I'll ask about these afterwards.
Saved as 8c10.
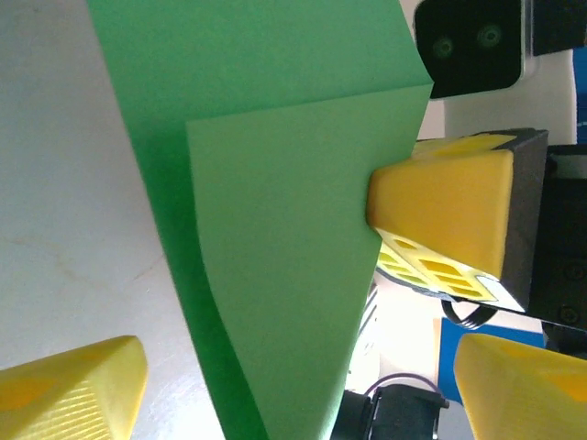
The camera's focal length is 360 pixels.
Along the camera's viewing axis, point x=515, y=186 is 9.5 cm out.
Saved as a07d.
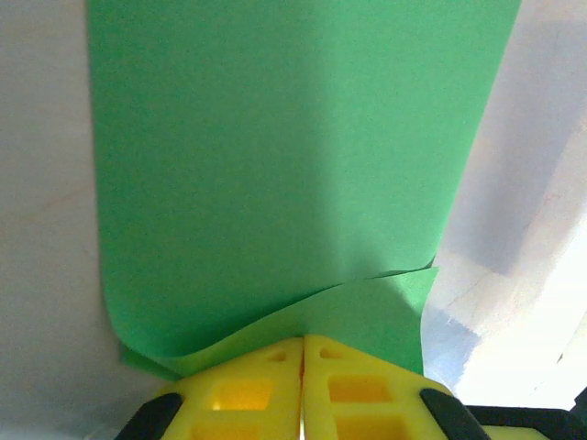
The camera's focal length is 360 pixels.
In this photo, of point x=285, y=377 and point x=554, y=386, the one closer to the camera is point x=285, y=377.
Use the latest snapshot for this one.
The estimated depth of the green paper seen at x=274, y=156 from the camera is 6.4 cm.
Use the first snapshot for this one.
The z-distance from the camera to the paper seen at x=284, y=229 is 7.7 cm.
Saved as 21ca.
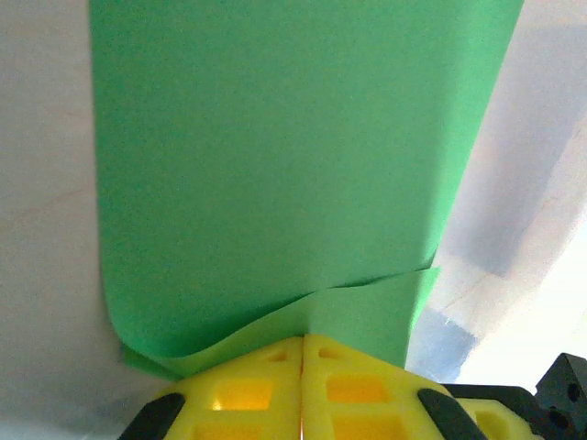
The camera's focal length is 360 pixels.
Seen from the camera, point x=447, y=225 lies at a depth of 11.7 cm.
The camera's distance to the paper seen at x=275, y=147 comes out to 6.3 cm.
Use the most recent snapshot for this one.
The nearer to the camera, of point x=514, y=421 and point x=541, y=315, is point x=514, y=421.
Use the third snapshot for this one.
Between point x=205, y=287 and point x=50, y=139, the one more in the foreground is point x=50, y=139.
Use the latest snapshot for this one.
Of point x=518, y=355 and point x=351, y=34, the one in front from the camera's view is point x=351, y=34.
